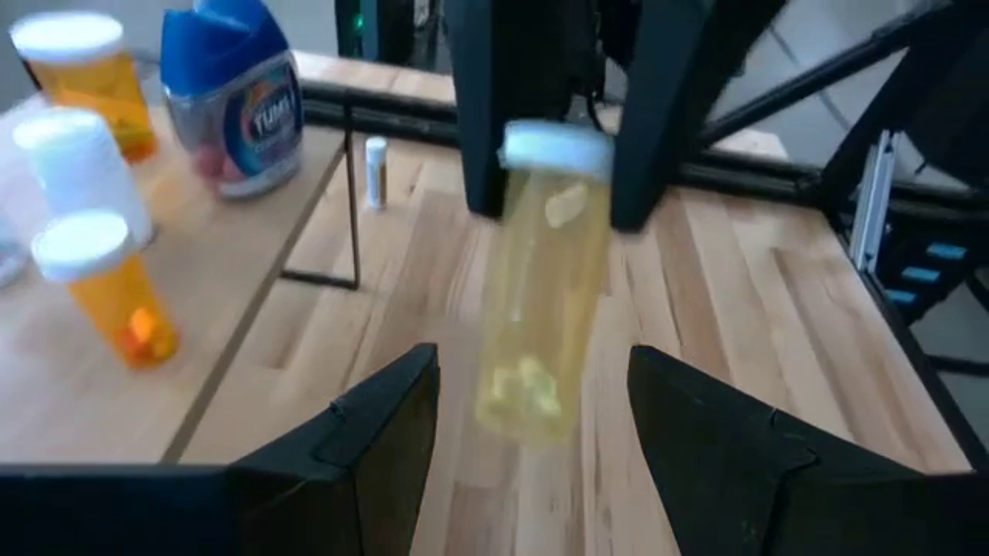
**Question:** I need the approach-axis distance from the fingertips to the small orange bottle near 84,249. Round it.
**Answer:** 2 in

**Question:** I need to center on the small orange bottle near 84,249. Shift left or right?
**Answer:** Left

